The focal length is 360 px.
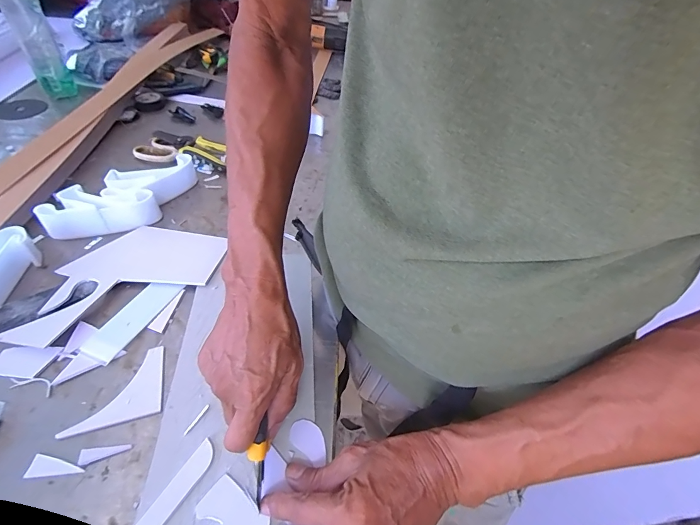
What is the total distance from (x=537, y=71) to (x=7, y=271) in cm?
54.5

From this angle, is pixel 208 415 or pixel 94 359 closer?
pixel 208 415

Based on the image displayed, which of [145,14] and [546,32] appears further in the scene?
[145,14]

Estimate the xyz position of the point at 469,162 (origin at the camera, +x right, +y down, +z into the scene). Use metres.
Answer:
(0.061, -0.052, 0.187)

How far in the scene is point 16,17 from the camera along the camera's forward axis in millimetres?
717

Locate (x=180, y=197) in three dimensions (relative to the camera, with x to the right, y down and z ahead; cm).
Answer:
(-26.4, -10.0, 56.5)

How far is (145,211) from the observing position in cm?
51.3

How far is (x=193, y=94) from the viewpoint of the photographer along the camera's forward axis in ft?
2.678

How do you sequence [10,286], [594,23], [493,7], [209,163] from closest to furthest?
[594,23], [493,7], [10,286], [209,163]

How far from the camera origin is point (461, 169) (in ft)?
0.623

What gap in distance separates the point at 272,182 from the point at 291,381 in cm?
17.2

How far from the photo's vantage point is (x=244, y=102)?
0.317 metres

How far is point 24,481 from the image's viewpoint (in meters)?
0.293

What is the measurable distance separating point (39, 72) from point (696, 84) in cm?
100.6

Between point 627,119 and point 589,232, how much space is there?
0.061 m

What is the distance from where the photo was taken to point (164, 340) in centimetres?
39.0

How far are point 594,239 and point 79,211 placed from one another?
0.556m

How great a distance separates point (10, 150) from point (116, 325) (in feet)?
1.587

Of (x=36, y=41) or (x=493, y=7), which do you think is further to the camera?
(x=36, y=41)

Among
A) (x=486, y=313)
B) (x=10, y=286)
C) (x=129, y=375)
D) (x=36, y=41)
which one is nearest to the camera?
(x=486, y=313)

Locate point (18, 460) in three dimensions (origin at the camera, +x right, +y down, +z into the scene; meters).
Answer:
(-0.276, 0.165, 0.303)

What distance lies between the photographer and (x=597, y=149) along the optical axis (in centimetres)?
14.9

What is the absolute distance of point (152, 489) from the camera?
29.2 centimetres
